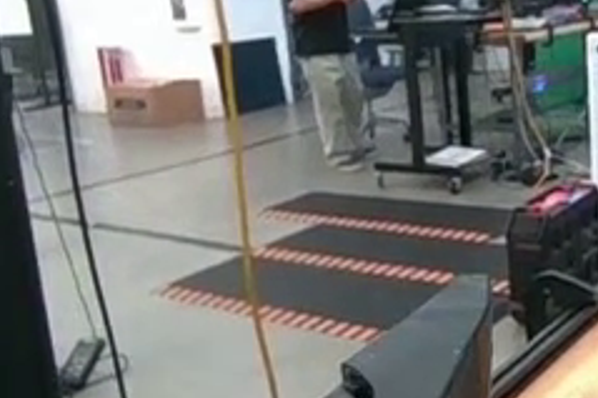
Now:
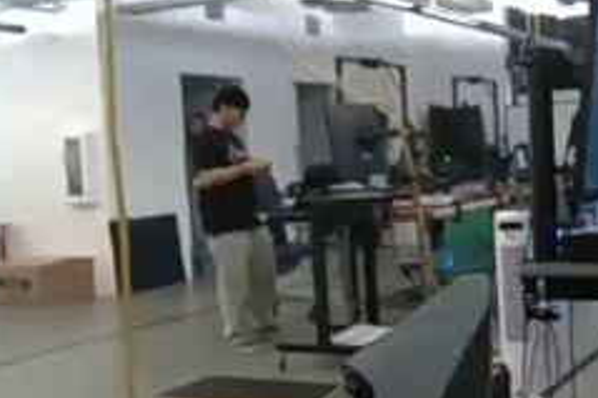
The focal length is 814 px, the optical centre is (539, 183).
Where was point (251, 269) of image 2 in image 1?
[344, 92]
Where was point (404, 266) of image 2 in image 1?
[496, 91]
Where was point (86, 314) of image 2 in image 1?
[198, 133]
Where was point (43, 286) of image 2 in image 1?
[157, 107]
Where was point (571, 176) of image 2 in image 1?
out of view
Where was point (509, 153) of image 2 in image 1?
out of view
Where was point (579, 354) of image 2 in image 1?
out of view
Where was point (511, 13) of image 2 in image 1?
out of view
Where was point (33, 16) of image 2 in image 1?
out of view
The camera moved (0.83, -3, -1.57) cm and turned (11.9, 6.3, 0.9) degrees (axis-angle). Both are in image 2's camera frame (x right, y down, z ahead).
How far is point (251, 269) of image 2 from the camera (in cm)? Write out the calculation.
Match in image 1: (344, 92)
Lens distortion: small
With the camera's turn undone = (344, 92) rotated by (-11.9, -6.3, -0.9) degrees = (246, 266)
Disparity in x = 246 - 251 = -5 px, too small to triangulate
Depth by eye: about 464.2 cm
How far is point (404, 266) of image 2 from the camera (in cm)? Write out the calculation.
Match in image 1: (496, 91)
Lens distortion: small
With the camera's turn undone = (496, 91) rotated by (-11.9, -6.3, -0.9) degrees = (405, 262)
Disparity in y = 262 - 266 = -4 px, too small to triangulate
Depth by eye: about 514.9 cm
